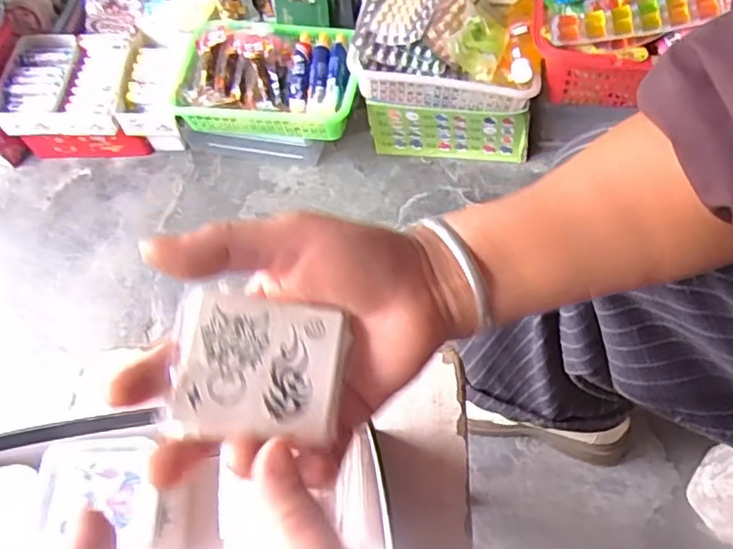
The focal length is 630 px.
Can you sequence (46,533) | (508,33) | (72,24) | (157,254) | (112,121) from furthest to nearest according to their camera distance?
1. (72,24)
2. (112,121)
3. (508,33)
4. (46,533)
5. (157,254)

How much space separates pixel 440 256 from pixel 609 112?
0.767 metres

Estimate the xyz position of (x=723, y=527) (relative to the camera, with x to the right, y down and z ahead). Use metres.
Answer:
(0.385, 0.274, 0.631)

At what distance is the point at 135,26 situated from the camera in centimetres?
109.5

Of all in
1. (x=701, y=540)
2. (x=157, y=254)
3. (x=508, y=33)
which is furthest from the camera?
(x=508, y=33)

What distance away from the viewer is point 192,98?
942mm

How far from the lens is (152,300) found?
94.7cm

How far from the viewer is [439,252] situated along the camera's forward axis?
0.920ft

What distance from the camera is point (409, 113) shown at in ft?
3.050

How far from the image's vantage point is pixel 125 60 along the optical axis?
988 mm

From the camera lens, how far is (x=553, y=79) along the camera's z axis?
33.96 inches

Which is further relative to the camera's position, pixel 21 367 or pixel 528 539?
pixel 21 367

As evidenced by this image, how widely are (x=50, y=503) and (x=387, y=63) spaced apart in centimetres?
74.2

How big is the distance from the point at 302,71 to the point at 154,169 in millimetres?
298

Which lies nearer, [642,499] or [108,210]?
[642,499]

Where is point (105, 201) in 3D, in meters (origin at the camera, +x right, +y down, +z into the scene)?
(-0.404, -0.113, 1.042)

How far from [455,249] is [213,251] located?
0.341 feet

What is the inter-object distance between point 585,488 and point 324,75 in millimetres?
677

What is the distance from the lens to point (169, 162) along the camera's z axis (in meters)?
1.058

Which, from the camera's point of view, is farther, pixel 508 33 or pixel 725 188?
pixel 508 33

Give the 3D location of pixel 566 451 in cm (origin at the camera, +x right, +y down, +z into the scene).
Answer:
(24.1, 21.4, 72.6)

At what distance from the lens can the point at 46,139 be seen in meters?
1.035

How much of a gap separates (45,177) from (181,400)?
3.133 ft
